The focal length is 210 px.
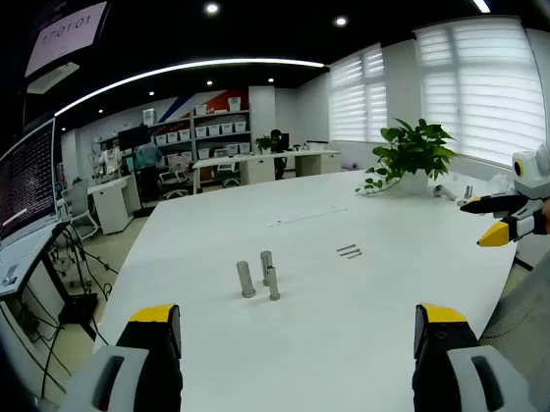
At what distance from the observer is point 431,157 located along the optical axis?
2.256 feet

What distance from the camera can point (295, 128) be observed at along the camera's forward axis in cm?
567.0

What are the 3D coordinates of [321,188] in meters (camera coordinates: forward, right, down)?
(0.984, 0.225, -0.084)

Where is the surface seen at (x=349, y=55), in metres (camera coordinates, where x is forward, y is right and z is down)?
(3.116, 1.368, -3.021)

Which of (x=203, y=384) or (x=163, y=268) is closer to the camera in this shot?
(x=203, y=384)

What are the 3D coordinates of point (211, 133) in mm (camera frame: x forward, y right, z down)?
(4912, -1637, -1841)

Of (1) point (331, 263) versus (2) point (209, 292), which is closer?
(2) point (209, 292)

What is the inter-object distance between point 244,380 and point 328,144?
436.7 cm

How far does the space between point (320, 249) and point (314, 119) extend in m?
4.95

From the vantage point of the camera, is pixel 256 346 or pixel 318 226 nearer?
pixel 256 346

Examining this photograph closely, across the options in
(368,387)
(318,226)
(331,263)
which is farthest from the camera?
(318,226)

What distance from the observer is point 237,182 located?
15.548ft

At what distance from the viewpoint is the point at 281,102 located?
538.1 centimetres

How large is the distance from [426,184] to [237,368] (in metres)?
1.02

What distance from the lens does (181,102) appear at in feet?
15.52

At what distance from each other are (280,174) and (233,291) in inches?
150.31

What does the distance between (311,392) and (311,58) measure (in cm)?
510.5

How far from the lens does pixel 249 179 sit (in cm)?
314.5

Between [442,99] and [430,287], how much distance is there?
265.7cm

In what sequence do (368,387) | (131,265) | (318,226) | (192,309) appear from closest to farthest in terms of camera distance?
(368,387)
(192,309)
(131,265)
(318,226)

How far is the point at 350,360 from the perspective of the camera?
0.19m

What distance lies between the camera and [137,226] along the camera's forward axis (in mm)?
2941

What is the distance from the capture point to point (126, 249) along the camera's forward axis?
215.8 centimetres
